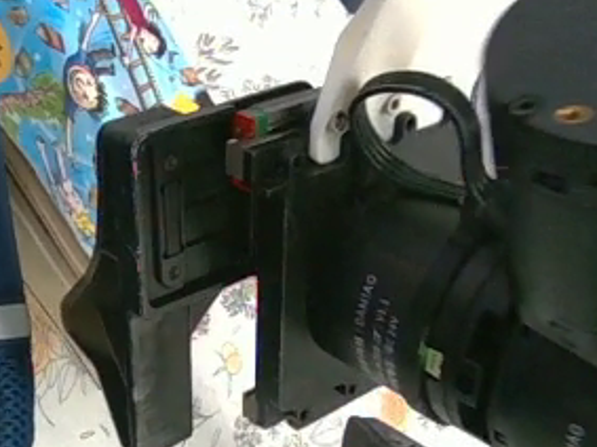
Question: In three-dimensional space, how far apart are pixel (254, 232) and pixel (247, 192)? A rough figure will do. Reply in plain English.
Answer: approx 1 centimetre

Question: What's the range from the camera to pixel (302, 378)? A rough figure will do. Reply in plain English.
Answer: 26 centimetres from the camera.

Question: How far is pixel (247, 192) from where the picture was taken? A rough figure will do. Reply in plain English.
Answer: Its depth is about 24 centimetres.

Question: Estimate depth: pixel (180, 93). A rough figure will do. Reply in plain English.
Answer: It's roughly 40 centimetres from the lens.

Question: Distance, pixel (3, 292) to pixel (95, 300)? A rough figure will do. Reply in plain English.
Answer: They're about 3 centimetres apart.

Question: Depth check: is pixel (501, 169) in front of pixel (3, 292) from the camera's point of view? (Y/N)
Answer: Y

